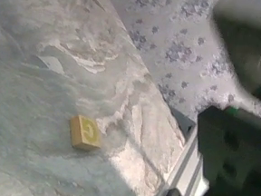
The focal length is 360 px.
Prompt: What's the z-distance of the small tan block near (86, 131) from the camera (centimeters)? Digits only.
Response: 35.2

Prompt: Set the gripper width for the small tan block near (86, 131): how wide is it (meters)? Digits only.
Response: 0.031

